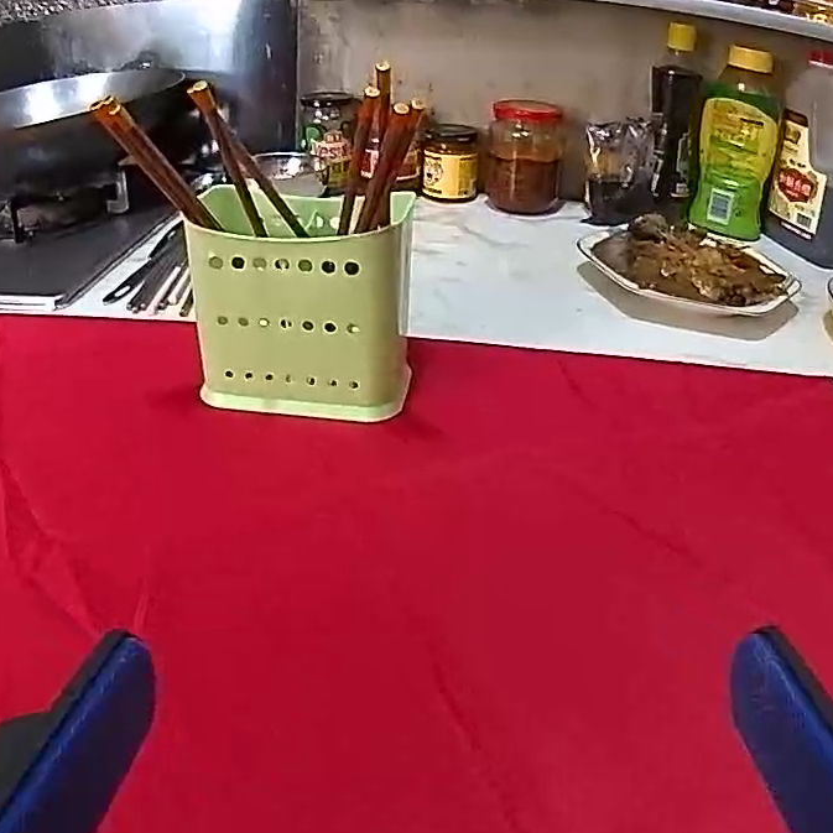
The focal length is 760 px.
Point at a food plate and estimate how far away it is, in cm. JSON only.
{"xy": [701, 307], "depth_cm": 64.8}
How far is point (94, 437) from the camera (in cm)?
47.9
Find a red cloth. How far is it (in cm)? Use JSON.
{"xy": [446, 827], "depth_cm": 27.6}
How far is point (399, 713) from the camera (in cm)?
32.1
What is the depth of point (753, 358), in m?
0.622
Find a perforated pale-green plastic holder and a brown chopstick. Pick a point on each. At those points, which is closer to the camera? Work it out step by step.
Perforated pale-green plastic holder: at (302, 324), depth ≈ 47.5 cm
Brown chopstick: at (109, 112), depth ≈ 35.7 cm
Comparison: 35.7 < 47.5
Closer to the camera: brown chopstick
